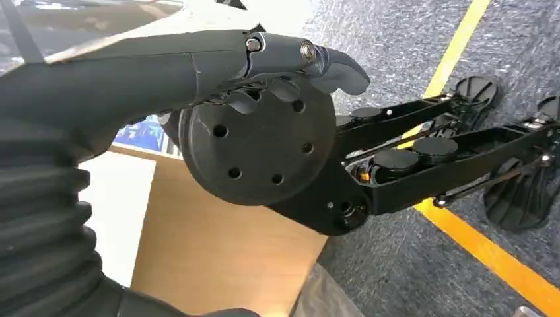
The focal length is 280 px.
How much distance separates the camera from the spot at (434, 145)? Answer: About 389 millimeters
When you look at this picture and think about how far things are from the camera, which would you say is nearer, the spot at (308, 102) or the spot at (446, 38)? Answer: The spot at (308, 102)
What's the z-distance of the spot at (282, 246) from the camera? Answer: About 917 millimeters
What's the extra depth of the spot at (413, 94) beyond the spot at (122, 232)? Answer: About 400 millimeters
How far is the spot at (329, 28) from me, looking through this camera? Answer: About 1315 millimeters
